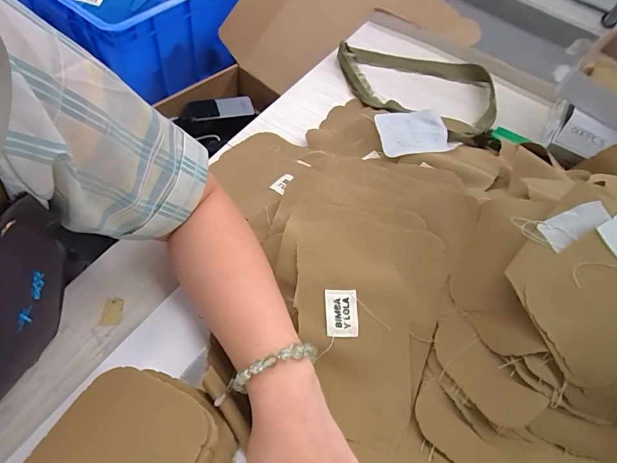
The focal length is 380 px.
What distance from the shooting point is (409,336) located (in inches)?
12.78

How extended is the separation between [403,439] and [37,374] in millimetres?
305

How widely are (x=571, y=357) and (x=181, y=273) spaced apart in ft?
1.014

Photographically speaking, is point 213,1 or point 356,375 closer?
point 356,375

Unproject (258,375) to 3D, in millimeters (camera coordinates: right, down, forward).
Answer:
(-35, 99, 259)

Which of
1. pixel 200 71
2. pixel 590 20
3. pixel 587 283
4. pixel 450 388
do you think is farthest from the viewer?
pixel 590 20

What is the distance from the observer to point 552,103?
0.621 m

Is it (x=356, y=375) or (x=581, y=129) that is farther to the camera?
(x=581, y=129)

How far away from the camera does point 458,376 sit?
11.78 inches

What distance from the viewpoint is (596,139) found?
49.0 cm

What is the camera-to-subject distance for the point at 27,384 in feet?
1.008

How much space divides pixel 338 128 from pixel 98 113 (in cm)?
32.5

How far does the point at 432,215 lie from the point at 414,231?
0.024m

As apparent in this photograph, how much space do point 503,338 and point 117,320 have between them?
1.071 feet

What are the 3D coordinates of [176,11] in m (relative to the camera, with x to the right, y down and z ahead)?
(-0.251, -0.416, 0.713)

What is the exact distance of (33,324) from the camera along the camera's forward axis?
0.256 metres

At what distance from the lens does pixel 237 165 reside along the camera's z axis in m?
0.459

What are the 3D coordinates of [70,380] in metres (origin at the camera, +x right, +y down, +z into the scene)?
(-0.197, 0.123, 0.311)

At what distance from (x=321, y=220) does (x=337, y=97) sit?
254mm

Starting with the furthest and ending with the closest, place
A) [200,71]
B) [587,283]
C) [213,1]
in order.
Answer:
[200,71] → [213,1] → [587,283]

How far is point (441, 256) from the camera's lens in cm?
34.2

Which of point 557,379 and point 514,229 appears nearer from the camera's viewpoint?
point 557,379

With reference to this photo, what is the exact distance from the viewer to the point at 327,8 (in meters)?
1.005
